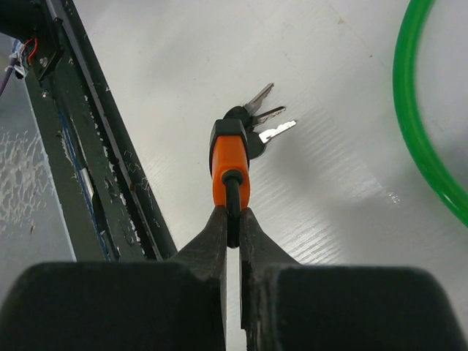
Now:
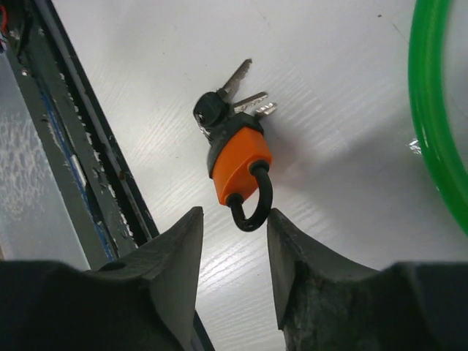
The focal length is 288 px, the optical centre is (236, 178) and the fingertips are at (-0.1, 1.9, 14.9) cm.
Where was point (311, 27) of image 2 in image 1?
[323, 63]
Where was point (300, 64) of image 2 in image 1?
[313, 88]
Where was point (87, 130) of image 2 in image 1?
[104, 144]
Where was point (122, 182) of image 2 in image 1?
[132, 193]
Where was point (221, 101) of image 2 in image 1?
[247, 113]
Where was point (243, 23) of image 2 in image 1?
[268, 58]
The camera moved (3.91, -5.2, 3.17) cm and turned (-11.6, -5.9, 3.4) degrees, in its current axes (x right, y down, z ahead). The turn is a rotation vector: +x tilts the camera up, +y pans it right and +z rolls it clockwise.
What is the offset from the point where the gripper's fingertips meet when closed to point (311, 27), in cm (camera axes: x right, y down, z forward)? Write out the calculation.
Same point in image 1: (323, 63)
Lens distortion: small
Without the rotation = (323, 63) rotated by (11.6, 5.9, -3.4) degrees = (359, -25)
Shift in y = -25 - 27 = -52 px
Pixels from centre = -25 - 178 = -203 px
Depth = (focal length × move down - pixels from centre × move ahead) / shift = (288 × (-5.2) - (-203) × 3.17) / (-52) = (-1497.6 - (-643.51)) / (-52) = -854.09 / (-52) = 16.4 cm
Right of the camera ≈ 4.4 cm
Down from the camera ≈ -8.7 cm
Offset = (right, down, depth) - fingertips = (4.4, -8.7, 16.4) - (-0.1, 1.9, 14.9) = (4.5, -10.6, 1.5) cm
Would closing now pinch that exact spot? no
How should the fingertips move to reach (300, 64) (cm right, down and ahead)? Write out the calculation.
Same point in image 1: (313, 88)
Lens distortion: small
Without the rotation = (313, 88) rotated by (11.6, 5.9, -3.4) degrees = (347, 8)
Shift in y = 8 - 64 = -56 px
Pixels from centre = 8 - 178 = -170 px
Depth = (focal length × move down - pixels from centre × move ahead) / shift = (288 × (-5.2) - (-170) × 3.17) / (-56) = (-1497.6 - (-538.9)) / (-56) = -958.7 / (-56) = 17.1 cm
Right of the camera = (x - centre x) × depth / focal length = (300 - 236) × 17.1 / 288 = 3.8 cm
Down from the camera = (y - centre y) × depth / focal length = (64 - 178) × 17.1 / 288 = -6.8 cm
Offset = (right, down, depth) - fingertips = (3.8, -6.8, 17.1) - (-0.1, 1.9, 14.9) = (3.9, -8.7, 2.2) cm
Would closing now pinch that exact spot? no
